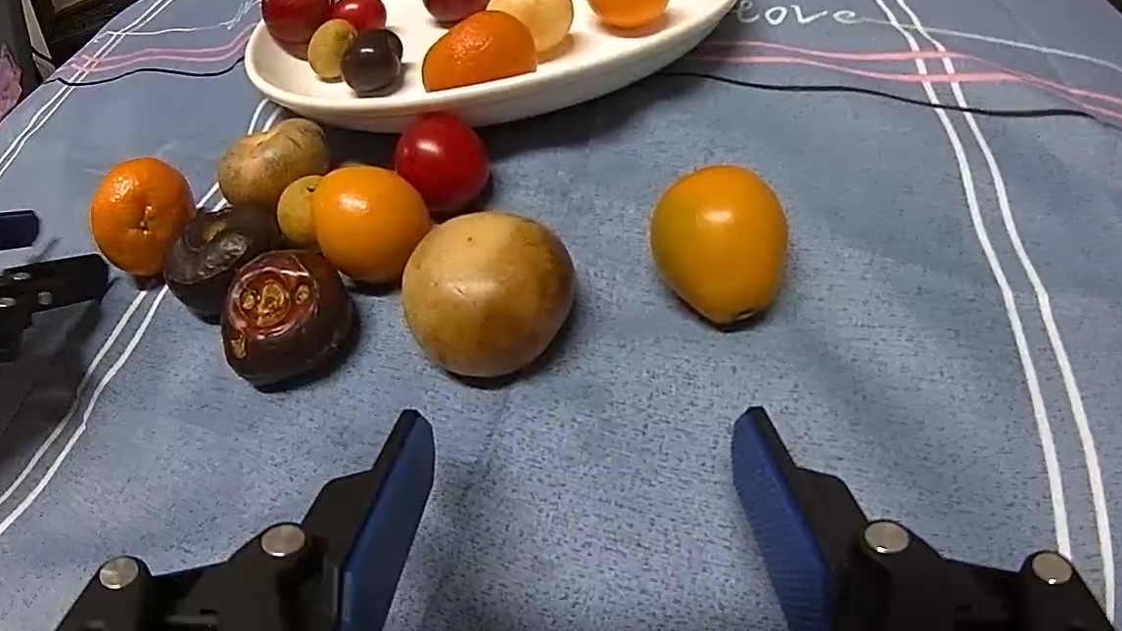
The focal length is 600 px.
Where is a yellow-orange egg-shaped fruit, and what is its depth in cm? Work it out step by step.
Location: (719, 240)
Opposite edges: (693, 172), (751, 319)
Span in pixels = sqrt((751 - 693)^2 + (319 - 172)^2) = 158 px
Real span: about 4.1 cm
Distance = focal length * real span / span in pixels = 600 * 4.1 / 158 = 15.6 cm
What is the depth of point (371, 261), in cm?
16.6
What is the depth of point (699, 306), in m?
0.154
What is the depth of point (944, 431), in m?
0.128
